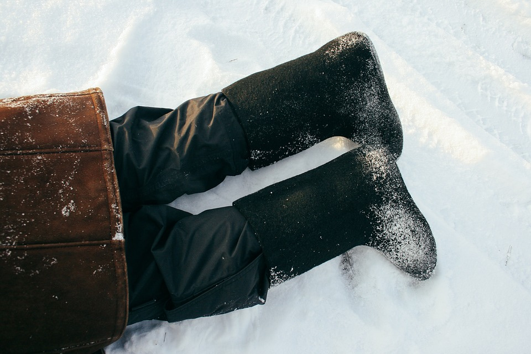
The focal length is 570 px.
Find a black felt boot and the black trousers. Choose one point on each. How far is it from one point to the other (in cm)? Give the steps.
Black felt boot: at (340, 215), depth ≈ 118.6 cm
Black trousers: at (180, 237), depth ≈ 116.7 cm
Gap across the image ≈ 33.3 cm
Depth gap = 118.6 - 116.7 = 1.9 cm
Straight-line distance = sqrt(gap across the image^2 + depth gap^2) = sqrt(33.3^2 + 1.9^2) = 33.4 cm
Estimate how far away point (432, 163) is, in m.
1.463
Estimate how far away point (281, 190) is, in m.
1.218
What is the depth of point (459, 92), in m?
1.608
